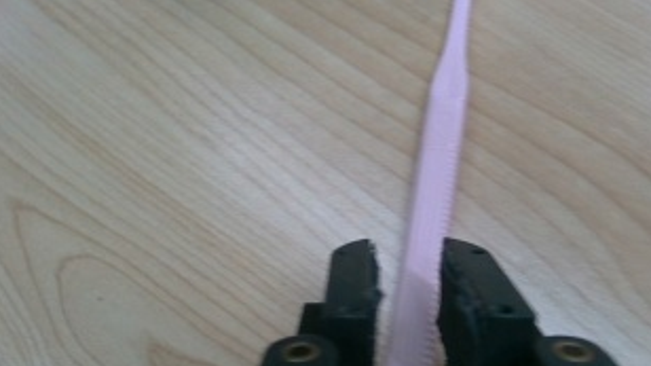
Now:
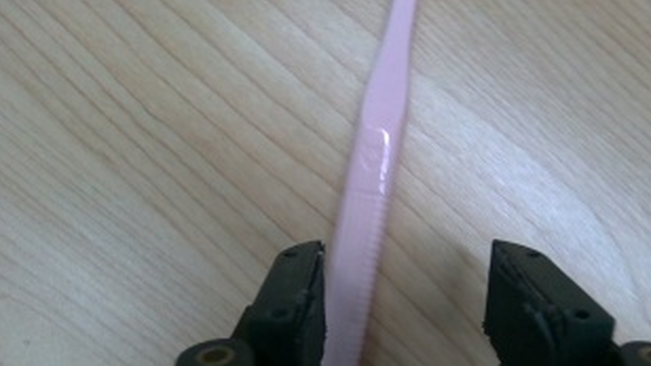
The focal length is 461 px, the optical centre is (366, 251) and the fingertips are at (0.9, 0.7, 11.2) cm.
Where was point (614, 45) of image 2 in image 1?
[621, 54]
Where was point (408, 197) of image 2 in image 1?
[476, 161]
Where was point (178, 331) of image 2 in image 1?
[259, 282]
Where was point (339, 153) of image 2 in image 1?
[411, 130]
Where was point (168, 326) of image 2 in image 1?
[249, 279]
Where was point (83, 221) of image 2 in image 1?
[178, 189]
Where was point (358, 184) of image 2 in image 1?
[430, 152]
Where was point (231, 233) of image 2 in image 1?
[315, 193]
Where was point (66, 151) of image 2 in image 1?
[171, 135]
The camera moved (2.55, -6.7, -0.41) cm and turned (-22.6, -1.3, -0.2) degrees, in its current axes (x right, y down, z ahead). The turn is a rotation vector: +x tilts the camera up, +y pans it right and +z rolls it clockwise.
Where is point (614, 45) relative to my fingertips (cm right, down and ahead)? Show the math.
Match in image 1: (621, 54)
Lens distortion: small
Corrected for the turn = (621, 54) rotated by (22.6, 1.3, 0.2) degrees = (721, -227)
Disparity in y = -227 - 45 = -272 px
Pixels from centre = -227 - 251 = -478 px
Depth = (focal length · move down - pixels from centre · move ahead) / disparity = (461 · (-6.7) - (-478) · (-0.41)) / (-272) = (-3088.7 - 195.98) / (-272) = -3284.68 / (-272) = 12.1 cm
Right of the camera = (x - centre x) · depth / focal length = (614 - 366) · 12.1 / 461 = 6.5 cm
Down from the camera = (y - centre y) · depth / focal length = (45 - 251) · 12.1 / 461 = -5.4 cm
From the fingertips = (right, down, depth) - fingertips = (6.5, -5.4, 12.1) - (0.9, 0.7, 11.2) = (5.6, -6.1, 0.9) cm
Is that point where the fingertips would close? no
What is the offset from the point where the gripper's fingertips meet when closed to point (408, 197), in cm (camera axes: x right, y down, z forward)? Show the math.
Match in image 1: (476, 161)
Lens distortion: small
Corrected for the turn = (476, 161) rotated by (22.6, 1.3, 0.2) degrees = (509, -57)
Disparity in y = -57 - 197 = -254 px
Pixels from centre = -57 - 251 = -308 px
Depth = (focal length · move down - pixels from centre · move ahead) / disparity = (461 · (-6.7) - (-308) · (-0.41)) / (-254) = (-3088.7 - 126.28) / (-254) = -3214.98 / (-254) = 12.7 cm
Right of the camera = (x - centre x) · depth / focal length = (408 - 366) · 12.7 / 461 = 1.2 cm
Down from the camera = (y - centre y) · depth / focal length = (197 - 251) · 12.7 / 461 = -1.5 cm
From the fingertips = (right, down, depth) - fingertips = (1.2, -1.5, 12.7) - (0.9, 0.7, 11.2) = (0.3, -2.2, 1.5) cm
Is that point where the fingertips would close? no
